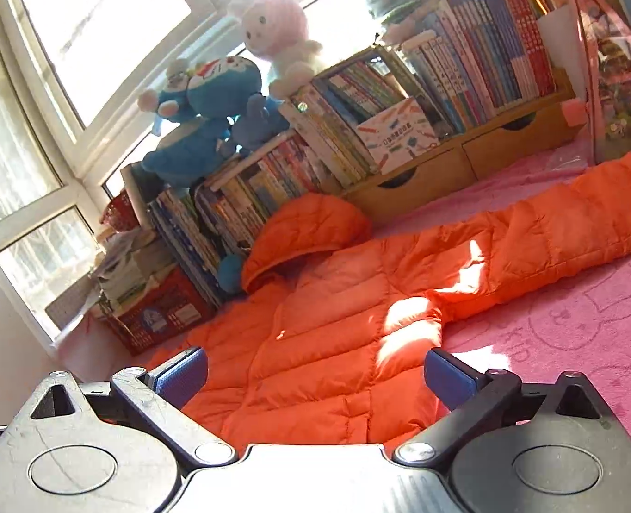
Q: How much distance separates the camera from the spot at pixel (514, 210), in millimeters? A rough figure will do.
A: 316
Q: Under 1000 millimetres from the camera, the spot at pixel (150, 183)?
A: Yes
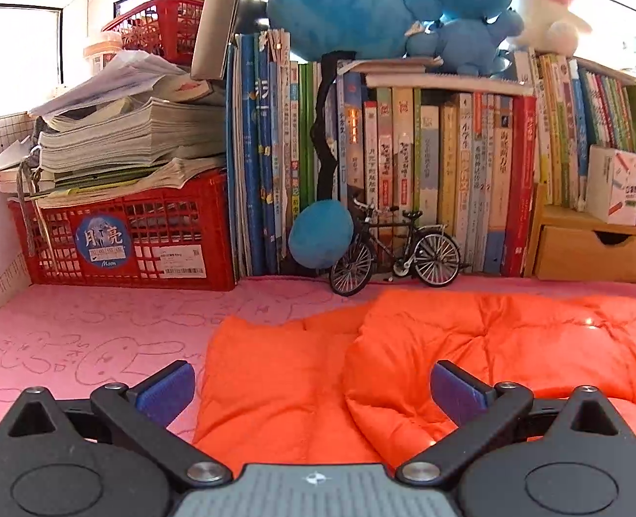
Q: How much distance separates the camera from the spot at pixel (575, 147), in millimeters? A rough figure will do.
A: 386
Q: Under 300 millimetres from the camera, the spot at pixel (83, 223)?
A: No
